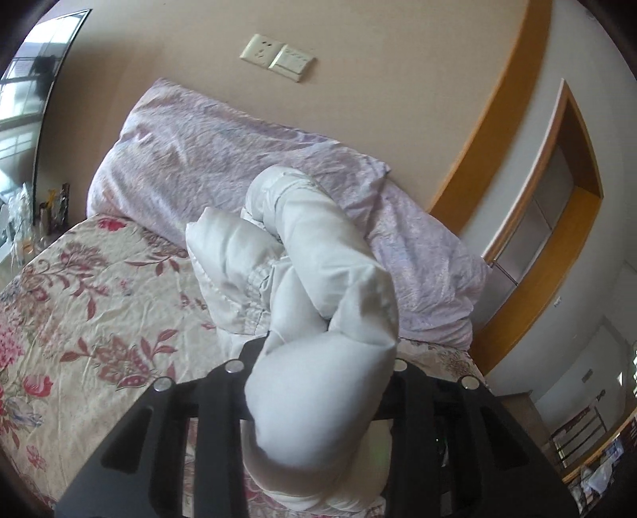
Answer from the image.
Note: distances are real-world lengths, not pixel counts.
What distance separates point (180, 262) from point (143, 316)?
Approximately 15.4 cm.
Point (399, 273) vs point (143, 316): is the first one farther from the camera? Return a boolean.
True
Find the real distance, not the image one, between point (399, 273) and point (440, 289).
Just about 14.6 cm.
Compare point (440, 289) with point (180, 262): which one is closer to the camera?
Point (180, 262), it seems.
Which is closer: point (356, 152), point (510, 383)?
Point (356, 152) is nearer.
